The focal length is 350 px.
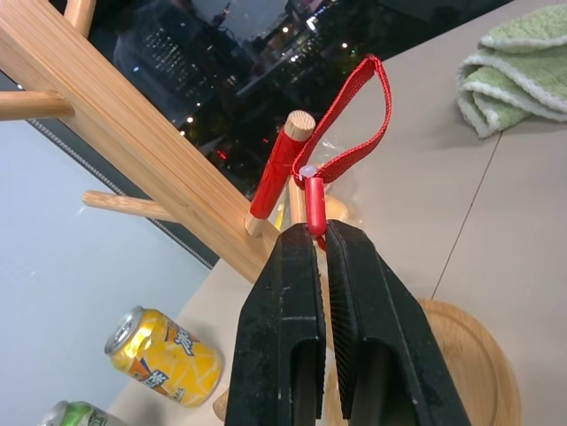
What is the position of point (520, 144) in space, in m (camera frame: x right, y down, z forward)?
(0.222, -0.066, 0.324)

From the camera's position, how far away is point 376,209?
0.408 m

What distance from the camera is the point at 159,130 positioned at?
0.134 metres

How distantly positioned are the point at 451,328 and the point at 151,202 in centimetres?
20.3

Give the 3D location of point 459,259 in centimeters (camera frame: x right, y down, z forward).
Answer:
(14.3, 3.7, 28.4)

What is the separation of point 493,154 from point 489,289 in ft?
0.508

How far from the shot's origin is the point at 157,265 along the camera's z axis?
815 millimetres

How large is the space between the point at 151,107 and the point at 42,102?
0.120ft

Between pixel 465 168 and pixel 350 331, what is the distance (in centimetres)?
34.3

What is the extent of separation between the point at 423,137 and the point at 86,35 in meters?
0.390

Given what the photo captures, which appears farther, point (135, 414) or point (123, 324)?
point (135, 414)

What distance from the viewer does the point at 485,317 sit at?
238 millimetres

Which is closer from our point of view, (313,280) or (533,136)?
(313,280)

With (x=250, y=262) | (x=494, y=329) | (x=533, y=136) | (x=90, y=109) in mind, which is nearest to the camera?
(x=90, y=109)

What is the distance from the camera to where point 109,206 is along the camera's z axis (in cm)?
17.9

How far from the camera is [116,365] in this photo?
13.57 inches

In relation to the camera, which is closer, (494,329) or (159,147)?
(159,147)

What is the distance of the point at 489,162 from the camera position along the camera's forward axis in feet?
1.101

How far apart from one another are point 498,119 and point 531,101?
0.100 feet

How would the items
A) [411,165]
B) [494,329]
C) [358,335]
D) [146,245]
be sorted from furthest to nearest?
[146,245] > [411,165] > [494,329] > [358,335]

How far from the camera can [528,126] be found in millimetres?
333

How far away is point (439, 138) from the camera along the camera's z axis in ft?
1.358

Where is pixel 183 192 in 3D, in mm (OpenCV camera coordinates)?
(-40, -9, 140)
